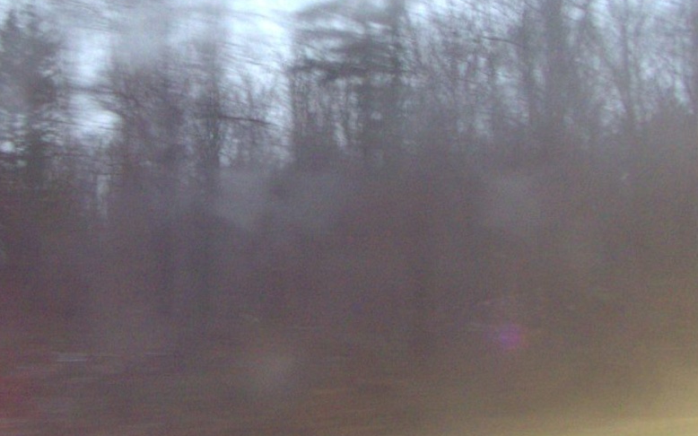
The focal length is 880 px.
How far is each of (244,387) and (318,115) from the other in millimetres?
14278

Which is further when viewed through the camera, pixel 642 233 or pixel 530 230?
pixel 642 233

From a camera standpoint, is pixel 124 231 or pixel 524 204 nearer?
pixel 124 231

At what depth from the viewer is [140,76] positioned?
1293 cm

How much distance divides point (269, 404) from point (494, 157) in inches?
432

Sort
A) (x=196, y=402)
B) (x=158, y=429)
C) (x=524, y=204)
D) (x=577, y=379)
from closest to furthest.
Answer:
(x=158, y=429), (x=196, y=402), (x=577, y=379), (x=524, y=204)

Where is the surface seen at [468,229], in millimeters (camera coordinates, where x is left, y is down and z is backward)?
(-2031, 207, -16394)

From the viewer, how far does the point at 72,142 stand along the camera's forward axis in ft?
63.3

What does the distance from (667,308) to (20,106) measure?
45.0 ft

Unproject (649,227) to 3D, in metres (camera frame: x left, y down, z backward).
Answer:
(-7.05, 0.26, -23.37)

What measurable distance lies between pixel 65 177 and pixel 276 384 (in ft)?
27.4

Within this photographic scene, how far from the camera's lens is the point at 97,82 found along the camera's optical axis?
16.6 m

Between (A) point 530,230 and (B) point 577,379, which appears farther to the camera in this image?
(A) point 530,230

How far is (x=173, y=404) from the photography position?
11660 millimetres

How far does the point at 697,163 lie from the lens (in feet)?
98.8

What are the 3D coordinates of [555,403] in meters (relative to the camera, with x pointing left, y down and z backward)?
(-3.68, 3.29, -17.17)

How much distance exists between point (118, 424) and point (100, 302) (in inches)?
96.6

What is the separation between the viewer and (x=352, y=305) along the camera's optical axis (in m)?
14.3

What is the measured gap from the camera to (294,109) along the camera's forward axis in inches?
1027

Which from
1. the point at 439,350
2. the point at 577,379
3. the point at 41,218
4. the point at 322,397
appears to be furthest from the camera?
the point at 41,218

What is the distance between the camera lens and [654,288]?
2064 centimetres

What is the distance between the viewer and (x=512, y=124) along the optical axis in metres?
19.8

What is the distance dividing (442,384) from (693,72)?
20881 millimetres
